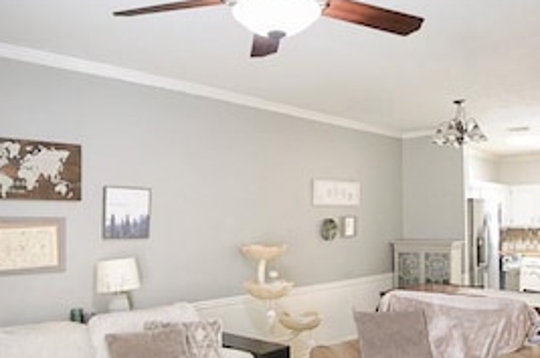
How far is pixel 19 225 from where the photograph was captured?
3543mm

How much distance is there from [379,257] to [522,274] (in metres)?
3.41

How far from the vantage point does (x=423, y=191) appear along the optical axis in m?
7.21

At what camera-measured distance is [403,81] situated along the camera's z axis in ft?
15.3

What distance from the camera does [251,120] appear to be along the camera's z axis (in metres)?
5.24

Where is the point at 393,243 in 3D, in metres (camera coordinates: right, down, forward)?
(1.66, 0.91, 7.09)

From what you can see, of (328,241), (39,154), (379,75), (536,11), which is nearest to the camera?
(536,11)

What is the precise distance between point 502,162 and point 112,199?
24.6ft

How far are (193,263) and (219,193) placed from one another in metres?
0.70

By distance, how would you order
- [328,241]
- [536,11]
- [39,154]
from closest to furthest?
[536,11] < [39,154] < [328,241]

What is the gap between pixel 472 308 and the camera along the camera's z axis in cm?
366

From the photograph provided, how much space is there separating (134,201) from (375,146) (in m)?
3.68

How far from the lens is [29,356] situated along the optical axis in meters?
2.95

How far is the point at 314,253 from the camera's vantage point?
229 inches

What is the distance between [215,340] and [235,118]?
2306mm

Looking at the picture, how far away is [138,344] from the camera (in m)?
3.13

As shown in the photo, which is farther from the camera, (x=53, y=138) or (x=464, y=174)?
(x=464, y=174)

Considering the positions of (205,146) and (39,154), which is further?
(205,146)

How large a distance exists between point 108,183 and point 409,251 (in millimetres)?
4357

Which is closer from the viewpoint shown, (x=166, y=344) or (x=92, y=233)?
(x=166, y=344)

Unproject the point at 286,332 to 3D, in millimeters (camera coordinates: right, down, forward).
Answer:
(157, 1545, 5119)

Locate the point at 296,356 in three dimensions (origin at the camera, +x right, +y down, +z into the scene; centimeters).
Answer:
(26, 183, 521)

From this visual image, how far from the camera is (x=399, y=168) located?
7349 mm
